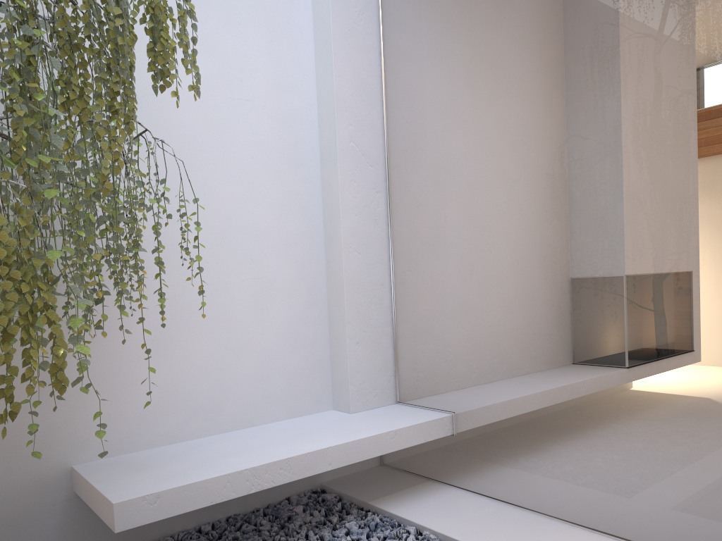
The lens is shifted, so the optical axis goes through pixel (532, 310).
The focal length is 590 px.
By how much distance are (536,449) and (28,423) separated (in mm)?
2037

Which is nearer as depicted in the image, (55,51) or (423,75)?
(55,51)

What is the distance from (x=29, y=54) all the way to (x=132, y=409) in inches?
63.3

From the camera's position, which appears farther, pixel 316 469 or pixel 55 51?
pixel 316 469

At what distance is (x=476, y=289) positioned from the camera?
2.84 metres

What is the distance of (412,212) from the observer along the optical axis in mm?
3152

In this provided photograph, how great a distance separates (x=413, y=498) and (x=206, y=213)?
5.59ft

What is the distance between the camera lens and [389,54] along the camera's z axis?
3.20 metres

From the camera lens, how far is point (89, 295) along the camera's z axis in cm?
186

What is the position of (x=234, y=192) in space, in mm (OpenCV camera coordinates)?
(-1438, -574, 2883)

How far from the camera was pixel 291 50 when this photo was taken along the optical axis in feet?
10.1

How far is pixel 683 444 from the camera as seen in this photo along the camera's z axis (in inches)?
84.0

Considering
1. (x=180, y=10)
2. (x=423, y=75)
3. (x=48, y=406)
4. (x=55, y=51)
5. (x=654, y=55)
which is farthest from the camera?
(x=423, y=75)

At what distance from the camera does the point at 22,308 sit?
4.12 feet

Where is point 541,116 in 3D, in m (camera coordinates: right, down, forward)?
(0.04, -0.82, 2.49)

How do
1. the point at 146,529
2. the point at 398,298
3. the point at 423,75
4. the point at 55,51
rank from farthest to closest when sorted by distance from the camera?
the point at 398,298
the point at 423,75
the point at 146,529
the point at 55,51

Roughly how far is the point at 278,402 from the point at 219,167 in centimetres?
120

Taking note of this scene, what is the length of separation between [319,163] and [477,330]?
1311 millimetres

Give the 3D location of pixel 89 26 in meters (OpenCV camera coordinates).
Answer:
(-1.14, -0.73, 1.52)

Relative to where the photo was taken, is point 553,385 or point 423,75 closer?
point 553,385

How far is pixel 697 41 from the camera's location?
200 cm

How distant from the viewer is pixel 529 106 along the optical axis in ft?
8.33

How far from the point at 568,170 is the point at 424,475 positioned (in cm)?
182
